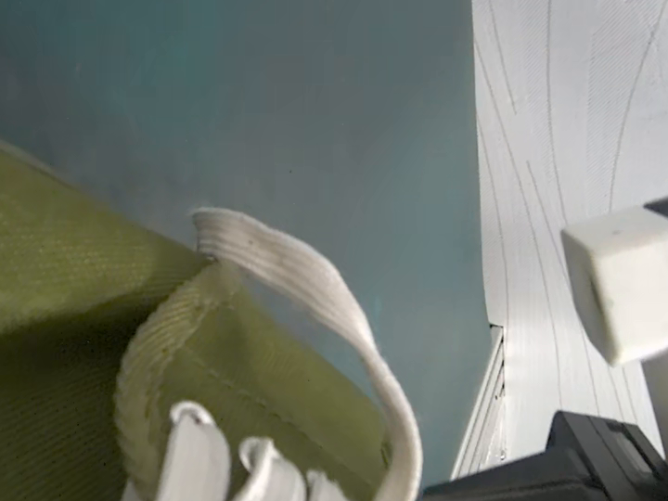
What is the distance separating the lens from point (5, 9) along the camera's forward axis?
4.78 inches

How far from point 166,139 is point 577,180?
44.4 cm

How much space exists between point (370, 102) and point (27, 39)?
0.192 m

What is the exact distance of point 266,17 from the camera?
21.2 centimetres

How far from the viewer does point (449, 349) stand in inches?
18.80

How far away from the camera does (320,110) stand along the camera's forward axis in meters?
0.253

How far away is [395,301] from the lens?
35.4cm

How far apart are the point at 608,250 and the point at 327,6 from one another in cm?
15.1

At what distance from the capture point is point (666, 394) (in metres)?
0.160

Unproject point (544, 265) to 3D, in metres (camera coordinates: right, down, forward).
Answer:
(0.187, 0.015, 0.592)

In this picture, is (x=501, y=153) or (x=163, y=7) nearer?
(x=163, y=7)

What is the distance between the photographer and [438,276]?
1.409ft

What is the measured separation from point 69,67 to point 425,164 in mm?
271

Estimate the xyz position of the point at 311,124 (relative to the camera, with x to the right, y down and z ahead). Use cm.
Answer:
(-1.0, -4.5, 24.6)

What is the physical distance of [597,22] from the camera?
0.476 metres

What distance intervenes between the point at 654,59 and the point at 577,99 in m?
0.054

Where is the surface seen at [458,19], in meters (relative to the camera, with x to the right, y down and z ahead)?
(0.077, -0.138, 0.423)

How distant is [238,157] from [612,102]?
1.270 ft

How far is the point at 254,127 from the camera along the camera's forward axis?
0.209 metres
